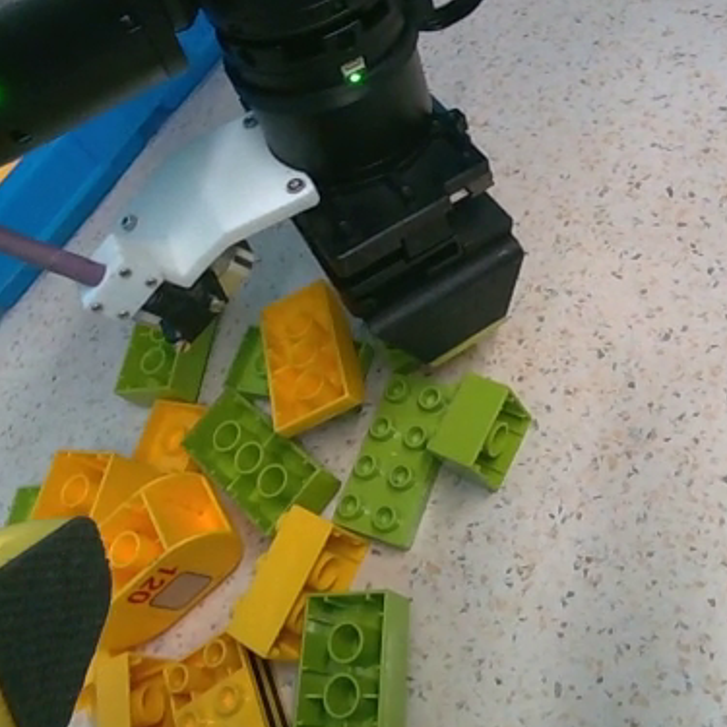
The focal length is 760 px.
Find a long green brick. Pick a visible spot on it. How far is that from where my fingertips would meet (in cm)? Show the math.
Where the fingertips would meet: pixel (467, 563), depth ≈ 9.3 cm
Long green brick: pixel (382, 505), depth ≈ 27.9 cm
Forward = object depth − fingertip depth = 27.9 − 9.3 = 18.6 cm
Right of the fingertips ≈ -2.9 cm
Down from the fingertips ≈ 4.7 cm
Total distance = √(forward² + right² + down²) = √(18.6² + (-2.9)² + 4.7²) = 19.4 cm
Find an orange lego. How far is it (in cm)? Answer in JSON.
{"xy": [309, 344], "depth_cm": 30.2}
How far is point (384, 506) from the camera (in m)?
0.278
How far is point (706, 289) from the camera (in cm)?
29.3
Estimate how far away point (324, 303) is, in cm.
30.9
